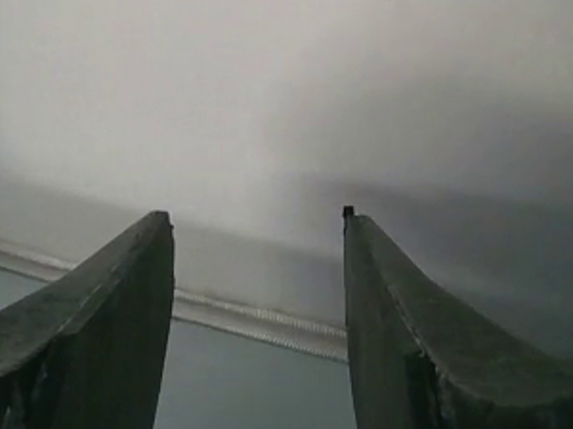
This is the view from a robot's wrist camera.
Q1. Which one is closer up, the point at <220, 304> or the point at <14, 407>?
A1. the point at <14, 407>

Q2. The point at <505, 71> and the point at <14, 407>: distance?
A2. 12.2 centimeters

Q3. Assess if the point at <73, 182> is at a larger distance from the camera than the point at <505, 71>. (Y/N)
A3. Y

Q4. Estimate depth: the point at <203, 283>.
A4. 19.8 centimeters

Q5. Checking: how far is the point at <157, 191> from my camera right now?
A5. 19.5 centimeters

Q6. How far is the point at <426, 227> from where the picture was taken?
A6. 17.4 centimeters

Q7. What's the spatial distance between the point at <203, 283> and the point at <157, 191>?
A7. 2.7 centimeters

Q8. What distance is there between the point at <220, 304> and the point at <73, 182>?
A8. 5.2 centimeters

